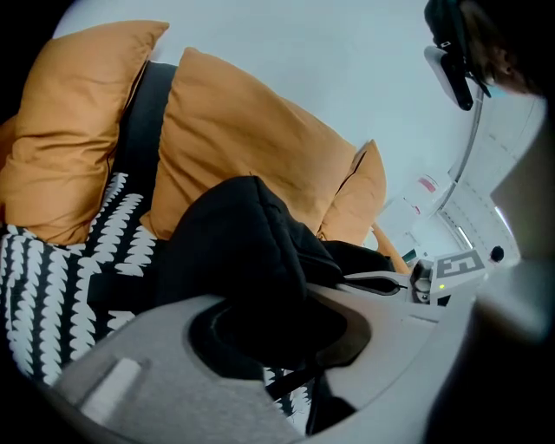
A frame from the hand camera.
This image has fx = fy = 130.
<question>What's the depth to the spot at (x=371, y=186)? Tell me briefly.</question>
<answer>It's roughly 50.2 cm from the lens.</answer>
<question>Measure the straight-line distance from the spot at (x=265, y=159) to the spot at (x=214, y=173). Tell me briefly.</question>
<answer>That's roughly 9.2 cm.</answer>
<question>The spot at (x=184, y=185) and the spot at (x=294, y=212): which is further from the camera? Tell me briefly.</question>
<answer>the spot at (x=294, y=212)</answer>
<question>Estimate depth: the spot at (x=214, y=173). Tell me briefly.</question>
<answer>Estimated at 20.2 cm.</answer>
